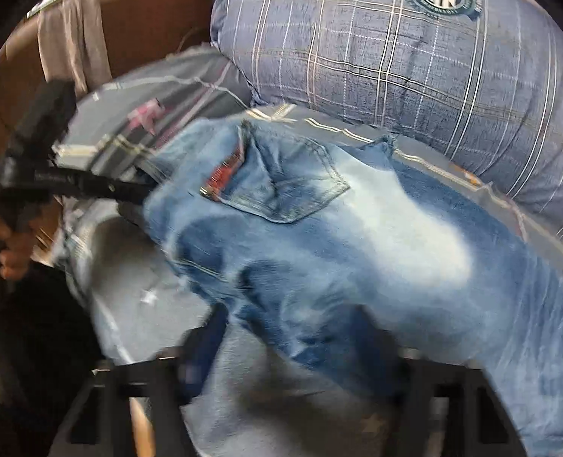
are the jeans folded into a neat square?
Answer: no, they're spread out loosely and rumpled.
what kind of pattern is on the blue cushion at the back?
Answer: a plaid pattern with light lines
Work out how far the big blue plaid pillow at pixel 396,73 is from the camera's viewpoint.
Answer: 0.298 metres
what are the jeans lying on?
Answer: a soft surface covered in greyish patterned fabric
